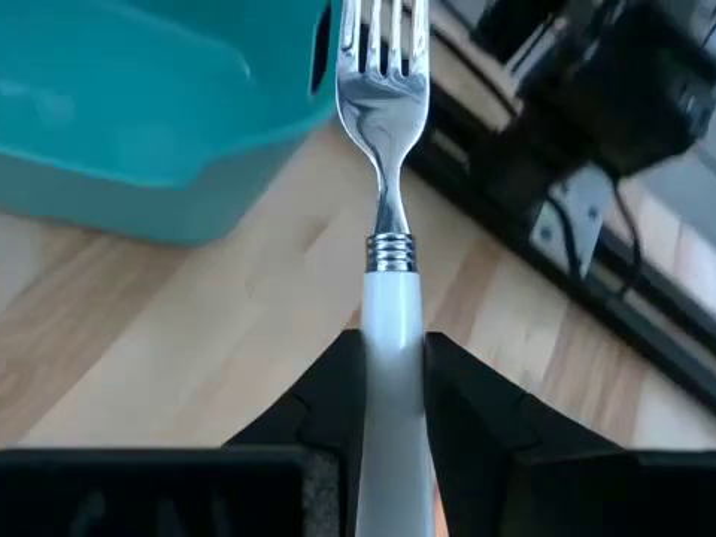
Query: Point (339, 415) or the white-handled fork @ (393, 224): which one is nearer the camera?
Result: Looks like point (339, 415).
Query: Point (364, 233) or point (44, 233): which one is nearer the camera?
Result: Looks like point (44, 233).
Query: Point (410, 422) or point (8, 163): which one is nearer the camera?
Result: Looks like point (410, 422).
